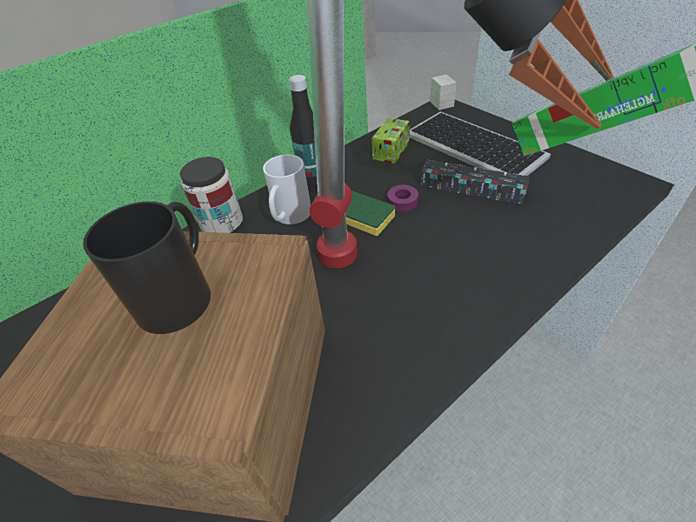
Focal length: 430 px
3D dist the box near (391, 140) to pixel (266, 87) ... 18 in.
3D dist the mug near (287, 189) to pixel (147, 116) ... 19 in.
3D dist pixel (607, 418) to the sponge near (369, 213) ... 43 in.
